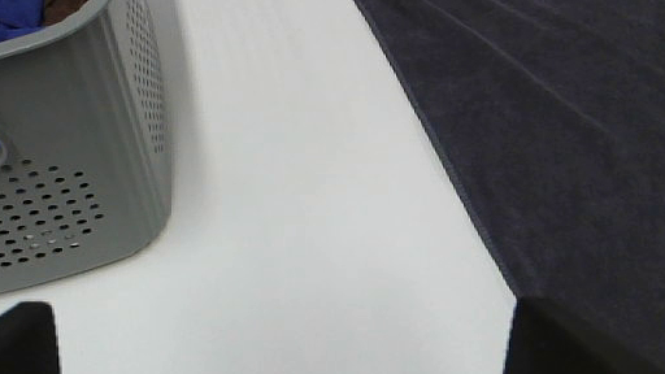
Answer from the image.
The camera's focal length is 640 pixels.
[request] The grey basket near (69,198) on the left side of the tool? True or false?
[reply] True.
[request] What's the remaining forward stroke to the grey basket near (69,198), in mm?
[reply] 234 mm or so.
